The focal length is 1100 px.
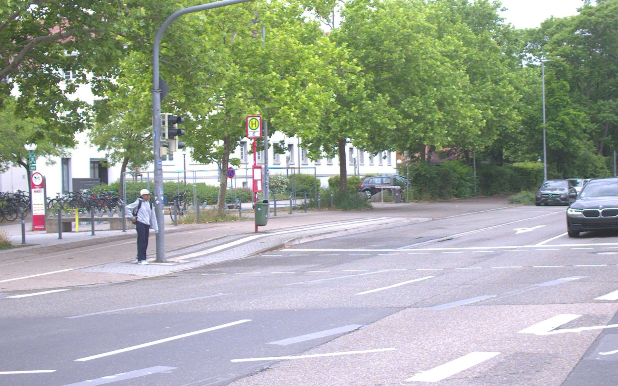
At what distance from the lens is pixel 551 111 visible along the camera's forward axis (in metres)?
68.8

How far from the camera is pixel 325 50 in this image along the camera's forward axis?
1838 inches

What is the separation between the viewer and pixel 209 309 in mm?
14503

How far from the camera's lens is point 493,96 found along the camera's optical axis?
61721 mm

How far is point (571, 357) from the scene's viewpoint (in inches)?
372

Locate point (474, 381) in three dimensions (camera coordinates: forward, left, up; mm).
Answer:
(8477, -1292, -1466)

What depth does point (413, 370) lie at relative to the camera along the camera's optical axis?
361 inches

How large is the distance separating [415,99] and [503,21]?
2830 centimetres

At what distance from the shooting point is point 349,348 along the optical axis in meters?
10.4

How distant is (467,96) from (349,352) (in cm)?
4076

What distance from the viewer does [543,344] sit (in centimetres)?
1023

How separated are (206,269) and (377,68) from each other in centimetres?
2727

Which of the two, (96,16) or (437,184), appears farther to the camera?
(437,184)

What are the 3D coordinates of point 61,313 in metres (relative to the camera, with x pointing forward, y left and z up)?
(14.76, 3.28, -1.65)

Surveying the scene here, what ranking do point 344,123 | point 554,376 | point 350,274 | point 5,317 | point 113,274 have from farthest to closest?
point 344,123 > point 113,274 > point 350,274 > point 5,317 > point 554,376

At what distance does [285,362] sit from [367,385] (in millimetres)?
1480

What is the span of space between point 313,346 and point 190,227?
2399 centimetres

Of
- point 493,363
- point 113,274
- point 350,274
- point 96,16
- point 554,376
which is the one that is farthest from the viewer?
point 96,16

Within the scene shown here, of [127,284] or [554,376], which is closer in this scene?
[554,376]

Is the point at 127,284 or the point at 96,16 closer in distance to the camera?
the point at 127,284

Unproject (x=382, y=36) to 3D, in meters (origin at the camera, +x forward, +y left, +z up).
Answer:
(49.55, -3.38, 6.80)

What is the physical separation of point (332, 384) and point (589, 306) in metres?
5.58

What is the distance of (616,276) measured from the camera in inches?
663
